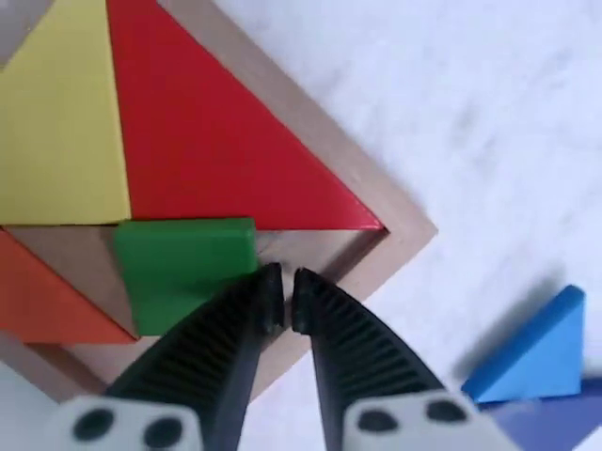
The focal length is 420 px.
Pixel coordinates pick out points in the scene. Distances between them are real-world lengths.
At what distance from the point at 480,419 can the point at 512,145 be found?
0.242 ft

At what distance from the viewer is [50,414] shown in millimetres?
139

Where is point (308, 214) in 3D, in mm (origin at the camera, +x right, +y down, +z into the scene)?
(-1, -3, 112)

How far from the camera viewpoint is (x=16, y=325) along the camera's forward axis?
4.85 inches

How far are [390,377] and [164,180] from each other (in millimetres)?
73

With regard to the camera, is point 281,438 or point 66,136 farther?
point 281,438

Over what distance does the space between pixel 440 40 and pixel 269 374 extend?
0.103 m

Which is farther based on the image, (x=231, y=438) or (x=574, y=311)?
(x=574, y=311)

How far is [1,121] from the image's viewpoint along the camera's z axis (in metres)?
0.108

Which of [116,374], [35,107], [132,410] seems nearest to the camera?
[132,410]

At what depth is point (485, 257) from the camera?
0.123 m

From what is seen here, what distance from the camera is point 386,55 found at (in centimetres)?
11.1

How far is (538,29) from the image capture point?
0.356 ft

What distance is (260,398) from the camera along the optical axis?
13.6 centimetres

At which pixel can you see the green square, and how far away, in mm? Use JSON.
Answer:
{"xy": [183, 269], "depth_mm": 114}

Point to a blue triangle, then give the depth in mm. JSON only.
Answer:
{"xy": [541, 352], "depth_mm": 123}

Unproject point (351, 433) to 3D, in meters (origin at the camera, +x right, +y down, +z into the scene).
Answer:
(0.007, 0.034, 0.070)

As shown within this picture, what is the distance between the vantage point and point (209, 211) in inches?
4.42

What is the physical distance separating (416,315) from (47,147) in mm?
112
